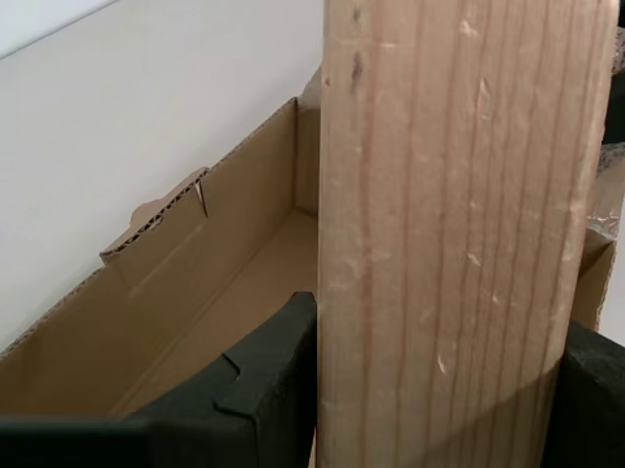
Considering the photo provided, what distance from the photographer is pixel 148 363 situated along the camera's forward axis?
0.302 m

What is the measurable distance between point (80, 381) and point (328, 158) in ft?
0.760

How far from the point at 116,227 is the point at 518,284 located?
13.63 inches

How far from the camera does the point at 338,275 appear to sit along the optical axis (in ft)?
0.231

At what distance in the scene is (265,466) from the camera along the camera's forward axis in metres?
0.064

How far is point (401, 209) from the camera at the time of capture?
2.65 inches

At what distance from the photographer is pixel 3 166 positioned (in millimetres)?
403

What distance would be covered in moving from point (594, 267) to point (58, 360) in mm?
265

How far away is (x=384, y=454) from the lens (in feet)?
0.257

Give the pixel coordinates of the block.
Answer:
[462, 250]

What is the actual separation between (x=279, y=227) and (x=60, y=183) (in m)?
0.167

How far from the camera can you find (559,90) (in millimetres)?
62

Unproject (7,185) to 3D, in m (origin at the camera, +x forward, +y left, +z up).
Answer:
(0.391, 0.221, 0.035)

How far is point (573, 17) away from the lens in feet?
0.194

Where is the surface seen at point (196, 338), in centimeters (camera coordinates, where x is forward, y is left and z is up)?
(32.1, 7.0, -6.4)

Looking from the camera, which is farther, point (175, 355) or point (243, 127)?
point (243, 127)

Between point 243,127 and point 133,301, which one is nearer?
point 133,301

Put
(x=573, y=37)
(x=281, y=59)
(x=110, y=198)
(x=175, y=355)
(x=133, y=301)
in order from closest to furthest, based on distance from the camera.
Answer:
(x=573, y=37) → (x=133, y=301) → (x=175, y=355) → (x=110, y=198) → (x=281, y=59)
